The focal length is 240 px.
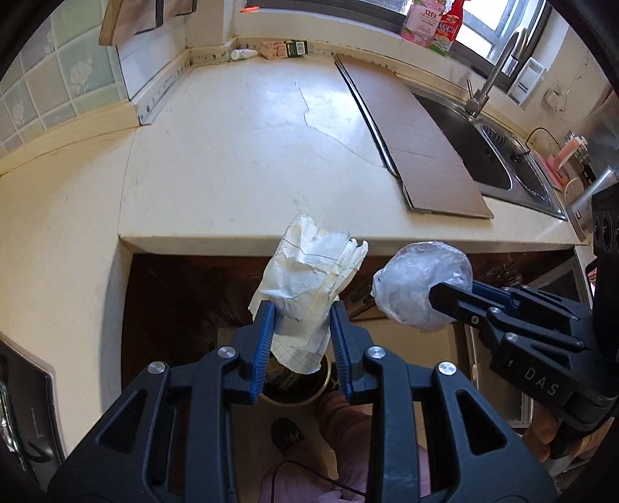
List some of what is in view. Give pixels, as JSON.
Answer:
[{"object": "cream countertop", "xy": [240, 147]}, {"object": "bottle", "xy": [242, 55]}, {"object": "steel sink", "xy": [488, 155]}, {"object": "plastic wrap", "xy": [422, 283]}]

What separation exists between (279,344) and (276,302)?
0.025 m

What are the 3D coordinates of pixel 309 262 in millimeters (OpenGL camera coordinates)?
(1, -7, -128)

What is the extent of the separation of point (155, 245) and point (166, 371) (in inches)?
7.77

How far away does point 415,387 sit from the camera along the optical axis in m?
0.064

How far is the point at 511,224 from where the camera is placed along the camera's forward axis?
304 mm

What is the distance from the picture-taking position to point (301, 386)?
75.5 cm

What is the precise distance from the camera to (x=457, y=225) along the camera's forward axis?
0.884ft

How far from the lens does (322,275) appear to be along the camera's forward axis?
4.90 inches

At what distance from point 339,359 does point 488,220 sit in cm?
35.4

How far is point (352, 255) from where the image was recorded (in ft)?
0.433

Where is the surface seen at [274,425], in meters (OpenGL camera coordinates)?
(-0.120, -0.661, -0.710)

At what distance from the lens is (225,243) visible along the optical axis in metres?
0.229

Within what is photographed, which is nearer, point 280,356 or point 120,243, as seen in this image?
point 280,356

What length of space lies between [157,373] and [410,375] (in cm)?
8.7

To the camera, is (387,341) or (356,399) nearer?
(356,399)

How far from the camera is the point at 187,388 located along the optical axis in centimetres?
6.2

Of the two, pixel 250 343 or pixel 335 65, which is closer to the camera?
pixel 250 343
